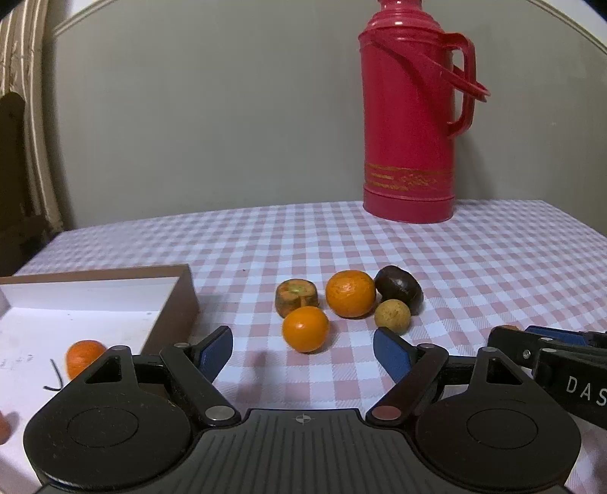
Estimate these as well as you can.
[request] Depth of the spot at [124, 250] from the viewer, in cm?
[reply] about 36.3 centimeters
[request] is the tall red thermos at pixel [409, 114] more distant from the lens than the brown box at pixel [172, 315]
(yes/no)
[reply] yes
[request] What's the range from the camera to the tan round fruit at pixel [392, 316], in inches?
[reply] about 7.1 inches
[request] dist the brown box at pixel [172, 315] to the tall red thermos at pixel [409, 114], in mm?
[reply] about 353 millimeters
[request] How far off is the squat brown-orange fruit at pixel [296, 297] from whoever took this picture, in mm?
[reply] about 208 millimeters
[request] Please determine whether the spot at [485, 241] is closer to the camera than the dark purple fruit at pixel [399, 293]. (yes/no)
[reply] no
